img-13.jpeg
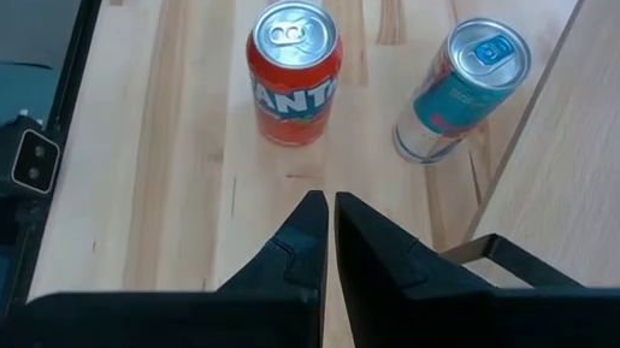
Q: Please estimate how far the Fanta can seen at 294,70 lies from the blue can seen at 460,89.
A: 0.103 m.
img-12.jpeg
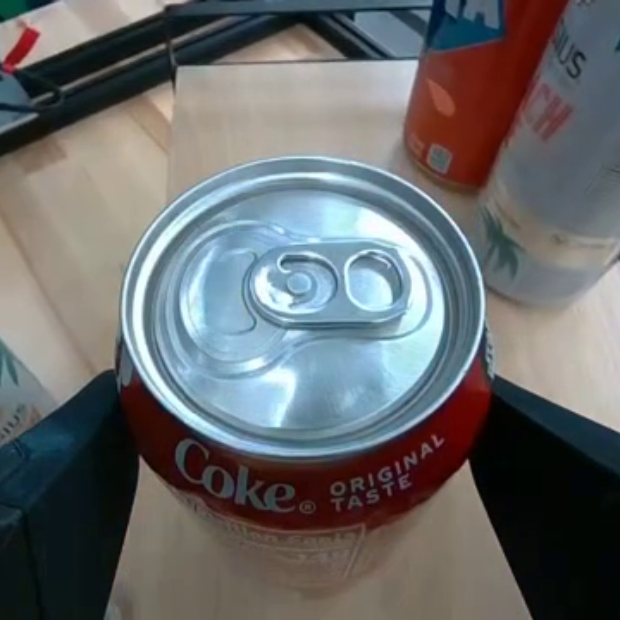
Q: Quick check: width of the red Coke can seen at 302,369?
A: 0.062 m.
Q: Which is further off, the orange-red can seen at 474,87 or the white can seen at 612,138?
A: The orange-red can.
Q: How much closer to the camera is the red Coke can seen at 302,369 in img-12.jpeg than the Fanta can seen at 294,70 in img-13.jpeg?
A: 0.162 m.
